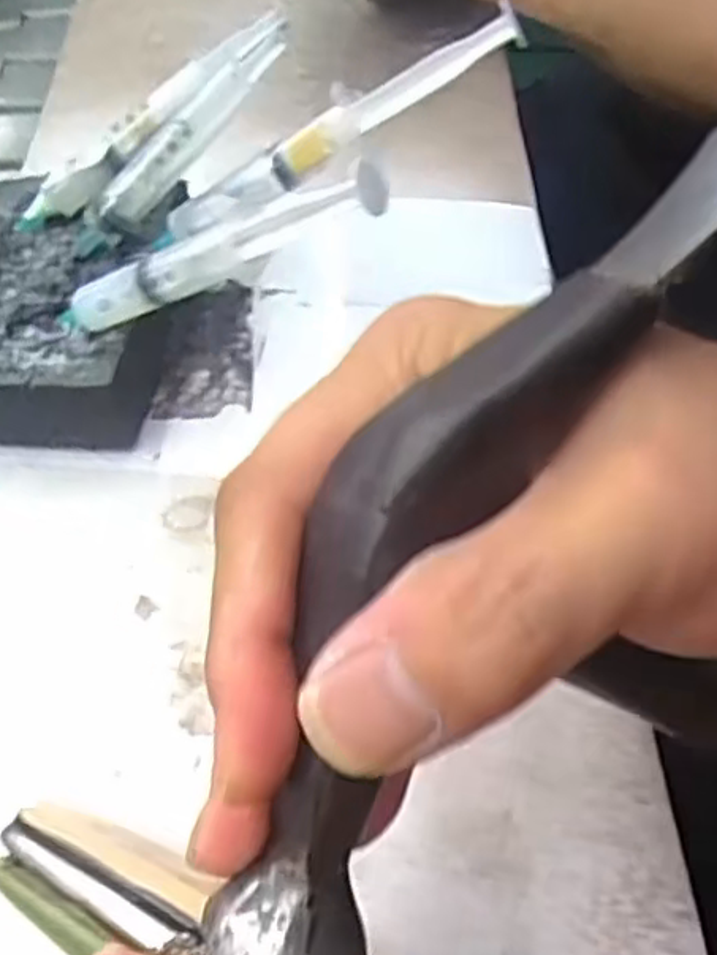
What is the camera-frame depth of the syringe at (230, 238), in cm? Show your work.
Edges: (68, 319), (385, 180)
True size across the line of sight ≈ 11.1 cm
Size in the image = sqrt((385 - 68)^2 + (319 - 180)^2) = 346 px
Focal length ≈ 930 px
Depth = focal length * true size / size in the image = 930 * 11.1 / 346 = 29.8 cm
